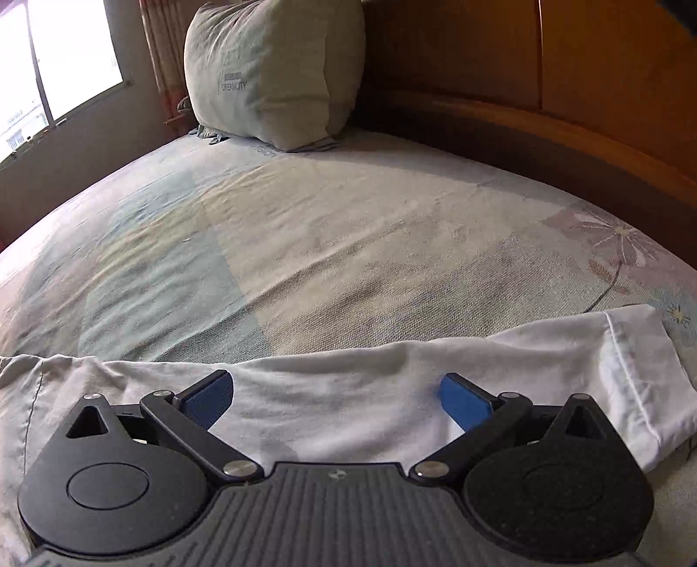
> Tell me the distance from the viewpoint to the spot at pixel (346,458). [cm]
13.0cm
> Checking: how far is the spot at pixel (337,404) from my camera right now? [cm]
15.2cm
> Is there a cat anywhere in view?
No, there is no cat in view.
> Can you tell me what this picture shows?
A black gripper is in front of a white piece of fabric lying on a pastel patterned bedspread, with a pale cushion against brown wood panelling and a bright window in the background.
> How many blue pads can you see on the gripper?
There are two blue pads on the gripper.
> Tell me the distance between the camera and the spot at pixel (399,448). [cm]
12.9cm
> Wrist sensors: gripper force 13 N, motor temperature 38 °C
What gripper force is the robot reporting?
13 N
> how far away is the spot at (566,371) from the camera in this shot
[cm]
12.9cm
